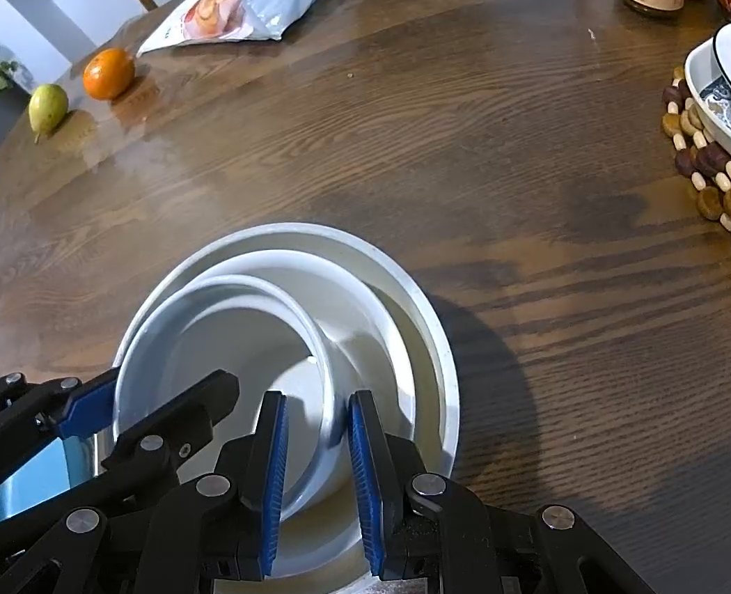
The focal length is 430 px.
**Camera-to-pixel 450,73 range? Roughly is fine.**
approx. 10 inches

**Estimate, in the real 3D scene, the distance from pixel 490,377 to pixel 65,367. Roughly is fine.**
approx. 11 inches

**What distance is pixel 241,123 from the camera at? Roughly is fine.**
approx. 11 inches

